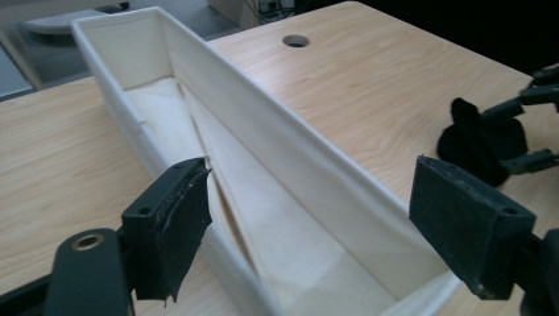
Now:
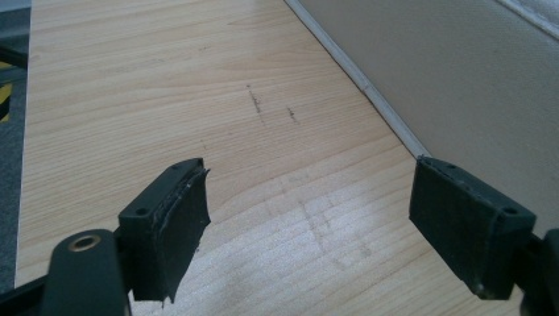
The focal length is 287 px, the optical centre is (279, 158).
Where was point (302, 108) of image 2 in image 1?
hidden
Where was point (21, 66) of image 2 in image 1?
out of view
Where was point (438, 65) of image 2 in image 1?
hidden
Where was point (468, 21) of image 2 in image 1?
hidden
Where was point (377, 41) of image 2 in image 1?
hidden
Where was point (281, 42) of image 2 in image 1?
[119, 186]
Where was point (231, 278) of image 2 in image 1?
out of view
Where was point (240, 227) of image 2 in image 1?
out of view
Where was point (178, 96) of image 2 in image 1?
[12, 266]
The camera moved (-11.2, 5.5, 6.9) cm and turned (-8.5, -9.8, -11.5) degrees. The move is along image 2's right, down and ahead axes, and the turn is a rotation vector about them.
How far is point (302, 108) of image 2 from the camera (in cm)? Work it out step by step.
Same point in image 1: hidden, so can't triangulate
Estimated depth ≈ 20.5 cm
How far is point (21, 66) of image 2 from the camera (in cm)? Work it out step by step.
Same point in image 1: out of view, so can't triangulate
Estimated depth ≈ 95.4 cm
